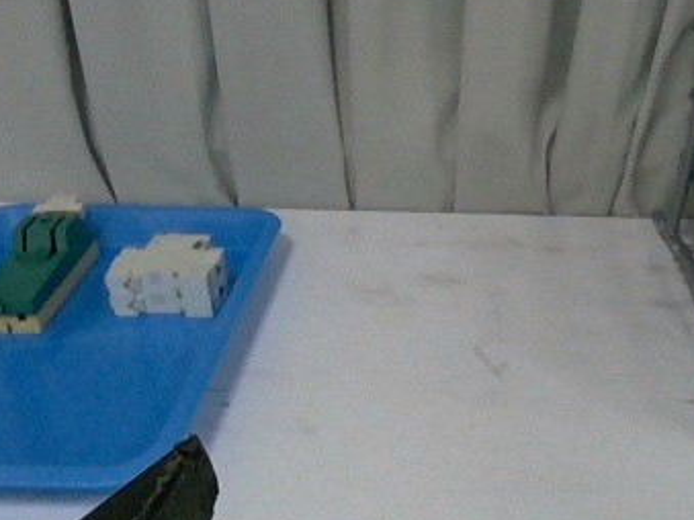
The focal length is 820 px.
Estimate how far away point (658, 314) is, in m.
0.62
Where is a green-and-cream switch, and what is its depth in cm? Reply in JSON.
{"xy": [31, 271], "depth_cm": 63.0}
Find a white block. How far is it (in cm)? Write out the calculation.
Position in the image: (166, 279)
Edge pixels: (105, 276), (228, 276)
Size in the image = 228 − 105 = 123 px
Real size ≈ 9.0 cm
Depth = focal length × real size / size in the image = 820 × 9.0 / 123 = 60.0 cm
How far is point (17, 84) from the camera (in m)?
0.68
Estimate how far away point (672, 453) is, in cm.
48.5
